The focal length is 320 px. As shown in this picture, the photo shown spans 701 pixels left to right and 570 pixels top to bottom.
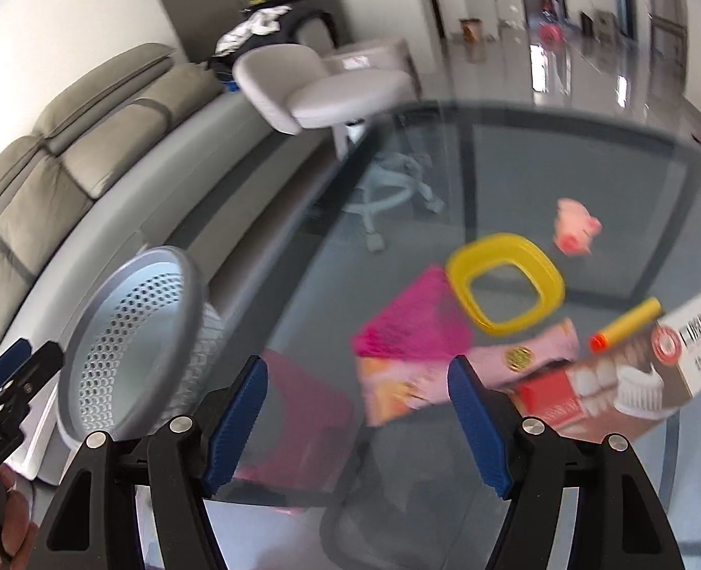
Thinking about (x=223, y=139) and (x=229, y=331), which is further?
(x=223, y=139)

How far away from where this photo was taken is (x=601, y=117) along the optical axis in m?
0.302

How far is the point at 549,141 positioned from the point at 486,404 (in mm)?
398

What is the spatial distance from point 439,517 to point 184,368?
0.700 ft

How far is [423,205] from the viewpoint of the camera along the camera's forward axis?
11.65 inches

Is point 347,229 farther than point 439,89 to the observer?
No

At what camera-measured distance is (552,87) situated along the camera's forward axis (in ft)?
5.084

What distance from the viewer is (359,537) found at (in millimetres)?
139

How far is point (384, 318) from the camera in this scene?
7.33 inches

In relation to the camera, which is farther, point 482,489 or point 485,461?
point 482,489

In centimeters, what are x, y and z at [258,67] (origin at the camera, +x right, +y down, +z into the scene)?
(-22.5, -52.6, 60.7)

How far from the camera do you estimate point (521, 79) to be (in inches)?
66.44

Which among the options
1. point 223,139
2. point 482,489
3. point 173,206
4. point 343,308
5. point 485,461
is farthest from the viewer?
point 223,139

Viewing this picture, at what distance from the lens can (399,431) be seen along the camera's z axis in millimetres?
175

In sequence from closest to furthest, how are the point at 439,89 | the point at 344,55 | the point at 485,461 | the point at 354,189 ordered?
the point at 485,461, the point at 354,189, the point at 344,55, the point at 439,89

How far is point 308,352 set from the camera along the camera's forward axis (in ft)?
0.747

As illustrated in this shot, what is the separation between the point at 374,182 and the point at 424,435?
26.6 centimetres

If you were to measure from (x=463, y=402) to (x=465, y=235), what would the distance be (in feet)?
0.632

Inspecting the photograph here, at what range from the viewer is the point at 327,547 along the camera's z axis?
5.44 inches

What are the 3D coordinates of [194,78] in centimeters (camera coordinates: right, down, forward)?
(-65.0, -85.3, 97.6)

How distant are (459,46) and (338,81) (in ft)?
9.419

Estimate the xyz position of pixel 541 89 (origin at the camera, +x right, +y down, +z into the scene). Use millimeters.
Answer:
(1289, -1335, 1539)

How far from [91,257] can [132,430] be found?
17.99 inches
